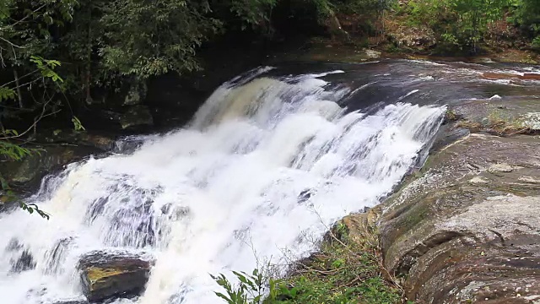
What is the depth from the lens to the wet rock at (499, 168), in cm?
538.1
